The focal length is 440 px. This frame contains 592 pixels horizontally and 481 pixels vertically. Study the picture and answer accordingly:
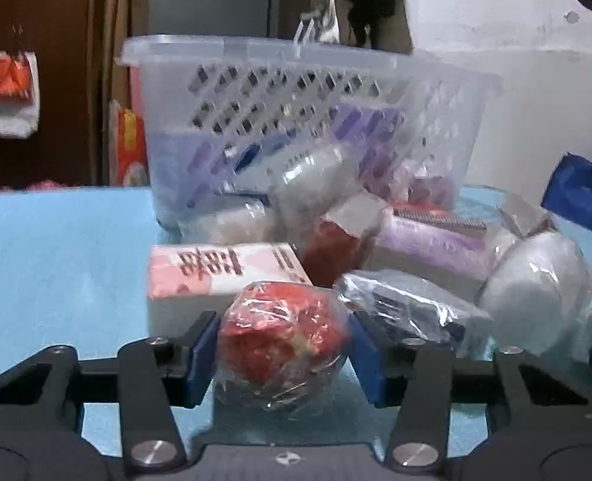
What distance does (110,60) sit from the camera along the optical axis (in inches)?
89.73

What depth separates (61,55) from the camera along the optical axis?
192.0cm

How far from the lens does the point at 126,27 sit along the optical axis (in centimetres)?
230.9

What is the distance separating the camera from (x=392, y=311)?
166mm

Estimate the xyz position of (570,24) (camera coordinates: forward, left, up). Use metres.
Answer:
(0.703, -0.575, 0.437)

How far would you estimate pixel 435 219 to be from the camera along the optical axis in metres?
0.25

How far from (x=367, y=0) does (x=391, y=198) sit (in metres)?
1.18

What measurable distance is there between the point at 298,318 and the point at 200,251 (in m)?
0.08

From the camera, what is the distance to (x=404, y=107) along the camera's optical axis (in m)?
0.29

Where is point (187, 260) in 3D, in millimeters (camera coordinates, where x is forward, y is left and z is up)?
(194, 48, -9)

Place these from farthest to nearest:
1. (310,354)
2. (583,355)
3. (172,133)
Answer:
(172,133)
(583,355)
(310,354)

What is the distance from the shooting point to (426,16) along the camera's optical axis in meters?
1.16

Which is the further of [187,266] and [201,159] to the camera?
[201,159]

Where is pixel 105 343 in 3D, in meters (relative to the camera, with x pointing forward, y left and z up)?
(0.176, 0.082, -0.045)

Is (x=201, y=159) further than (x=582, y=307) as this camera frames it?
Yes

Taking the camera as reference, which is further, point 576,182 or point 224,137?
point 576,182

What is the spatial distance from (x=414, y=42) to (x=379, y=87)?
1132 mm

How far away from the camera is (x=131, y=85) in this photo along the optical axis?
2443 mm

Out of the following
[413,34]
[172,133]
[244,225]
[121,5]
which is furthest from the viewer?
[121,5]

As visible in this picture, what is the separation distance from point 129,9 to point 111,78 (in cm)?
46.9

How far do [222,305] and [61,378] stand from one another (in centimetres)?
9.6

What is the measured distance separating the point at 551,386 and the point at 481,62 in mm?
1107

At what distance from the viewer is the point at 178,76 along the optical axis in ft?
0.83
